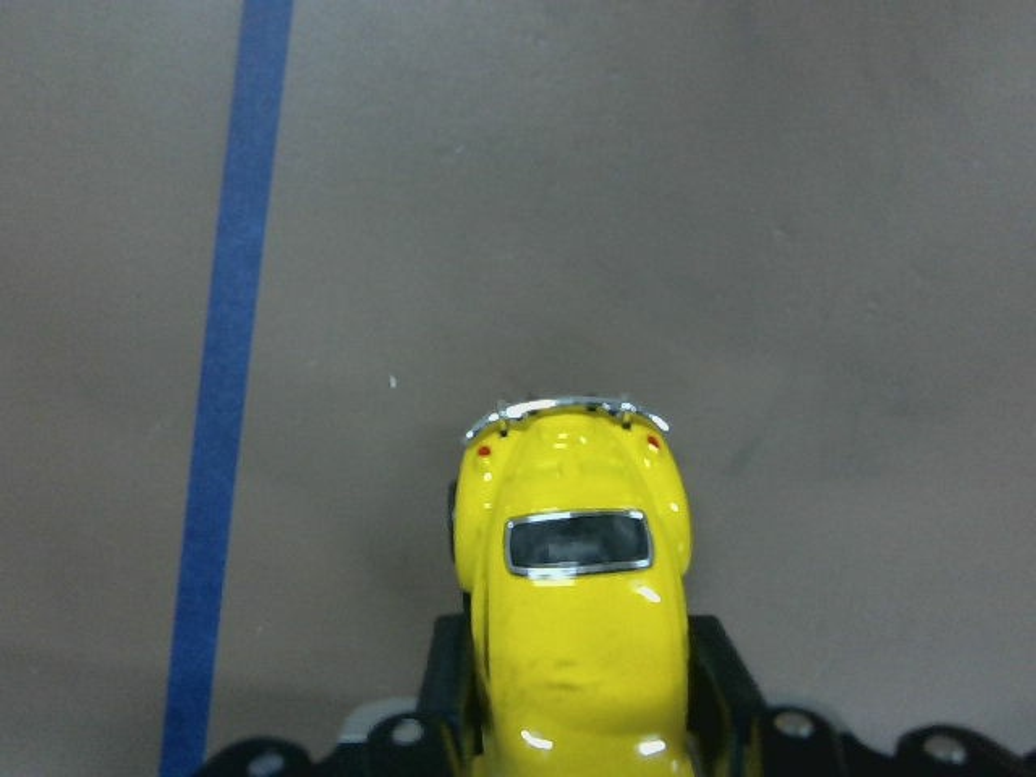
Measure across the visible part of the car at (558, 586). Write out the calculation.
Physical size ≈ 4.2 cm
Endpoints: (460, 587), (682, 586)
Apparent size = sqrt((682 - 460)^2 + (587 - 586)^2) = 222 px
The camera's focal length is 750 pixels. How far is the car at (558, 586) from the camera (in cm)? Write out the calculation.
Depth = focal length * physical size / apparent size = 750 * 4.2 / 222 = 14.2 cm
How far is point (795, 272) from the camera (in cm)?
16.3
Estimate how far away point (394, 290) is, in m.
0.162
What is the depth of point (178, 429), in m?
0.164
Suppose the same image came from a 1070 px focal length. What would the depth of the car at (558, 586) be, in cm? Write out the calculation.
Depth = focal length * physical size / apparent size = 1070 * 4.2 / 222 = 20.2 cm
